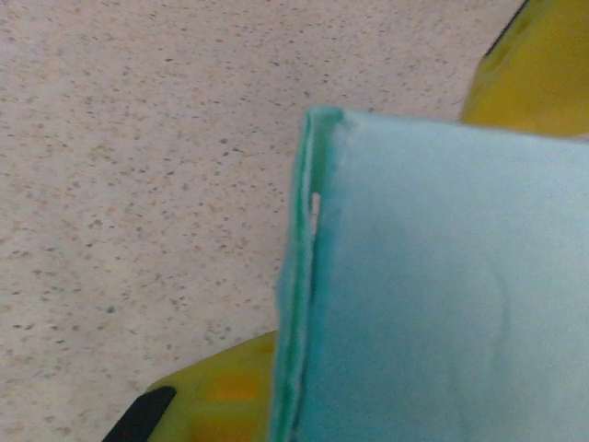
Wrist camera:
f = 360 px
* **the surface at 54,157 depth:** 18.5 centimeters
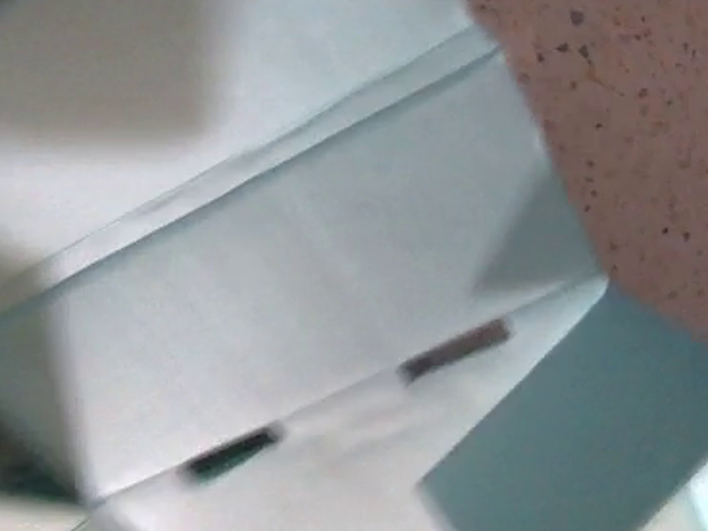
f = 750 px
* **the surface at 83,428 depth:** 14.1 centimeters
